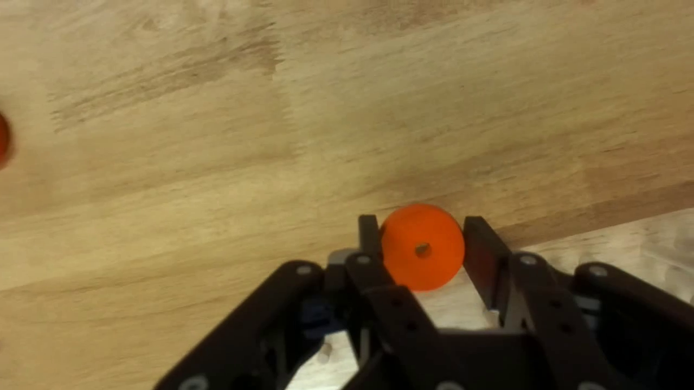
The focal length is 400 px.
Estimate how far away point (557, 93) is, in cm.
18.7
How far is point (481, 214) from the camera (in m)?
0.196
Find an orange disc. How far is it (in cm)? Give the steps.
Location: (423, 242)
Opposite edges: (418, 203), (428, 289)
Size in the image = √((428 − 418)² + (289 − 203)²) = 87 px
Real size ≈ 3.5 cm
Distance from the camera = focal length × real size / size in the image = 400 × 3.5 / 87 = 16.1 cm
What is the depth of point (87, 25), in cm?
21.5
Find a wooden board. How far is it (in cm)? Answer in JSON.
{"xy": [230, 122], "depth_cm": 20.8}
